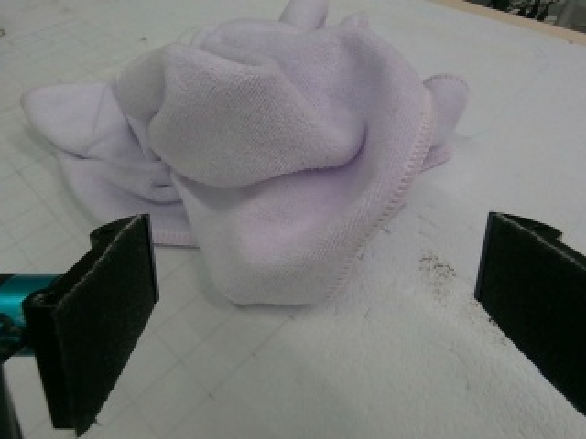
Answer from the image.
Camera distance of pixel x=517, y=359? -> 0.170 m.
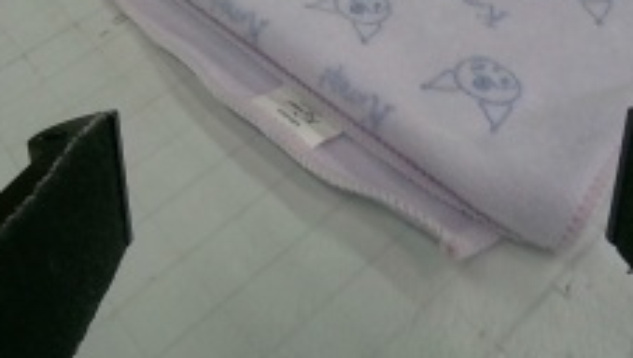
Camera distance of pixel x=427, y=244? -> 0.178 m.
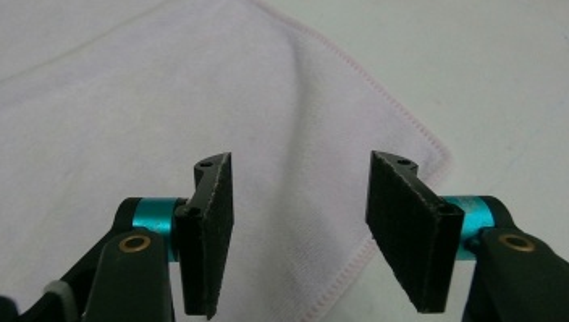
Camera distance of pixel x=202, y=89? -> 0.192 m.
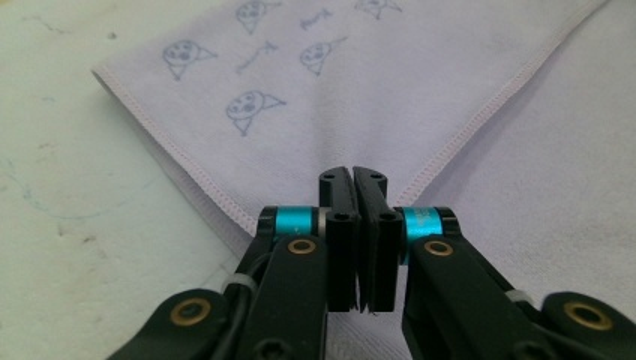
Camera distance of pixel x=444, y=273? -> 0.065 m.
